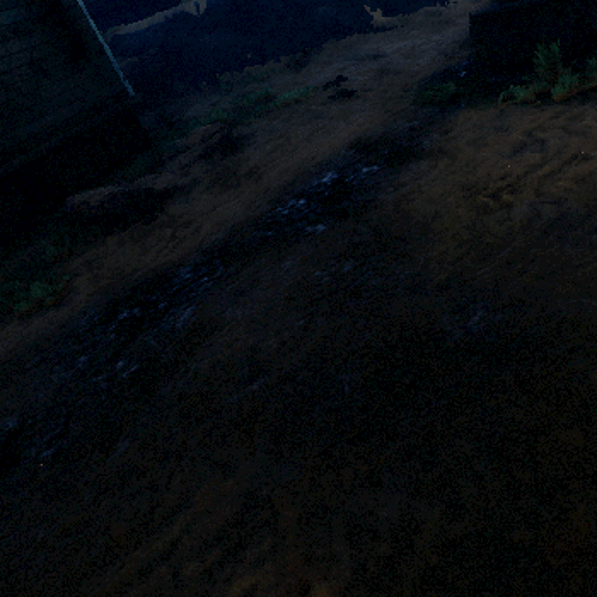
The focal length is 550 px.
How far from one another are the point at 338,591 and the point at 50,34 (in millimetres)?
12061

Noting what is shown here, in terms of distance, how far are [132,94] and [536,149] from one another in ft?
33.7

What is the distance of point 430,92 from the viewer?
7.92m

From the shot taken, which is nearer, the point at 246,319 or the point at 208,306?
the point at 246,319

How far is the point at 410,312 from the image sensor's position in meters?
3.78

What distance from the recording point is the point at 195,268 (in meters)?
6.00

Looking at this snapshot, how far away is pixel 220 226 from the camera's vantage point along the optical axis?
22.5 feet

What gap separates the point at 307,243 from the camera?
17.9ft

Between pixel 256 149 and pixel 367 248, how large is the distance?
5.09 metres

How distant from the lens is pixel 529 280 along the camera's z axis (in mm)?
3398

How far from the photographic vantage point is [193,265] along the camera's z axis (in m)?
6.12

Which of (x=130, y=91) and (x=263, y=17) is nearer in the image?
(x=130, y=91)

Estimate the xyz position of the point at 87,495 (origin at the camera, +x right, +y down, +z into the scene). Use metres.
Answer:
(-1.24, 1.20, 3.60)

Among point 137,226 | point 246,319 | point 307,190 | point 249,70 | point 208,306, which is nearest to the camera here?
point 246,319

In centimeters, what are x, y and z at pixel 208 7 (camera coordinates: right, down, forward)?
(-266, -919, 1808)

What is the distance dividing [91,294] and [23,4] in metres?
7.44

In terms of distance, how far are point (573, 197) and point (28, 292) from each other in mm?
6132

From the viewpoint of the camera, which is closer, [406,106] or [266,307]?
[266,307]

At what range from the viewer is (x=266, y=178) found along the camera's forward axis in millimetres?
7774

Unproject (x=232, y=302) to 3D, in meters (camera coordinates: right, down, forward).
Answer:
(-0.54, 0.03, 5.02)

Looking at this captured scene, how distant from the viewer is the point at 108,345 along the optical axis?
5300 mm

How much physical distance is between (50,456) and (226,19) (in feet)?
54.4

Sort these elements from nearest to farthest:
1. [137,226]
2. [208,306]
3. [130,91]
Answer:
[208,306] < [137,226] < [130,91]
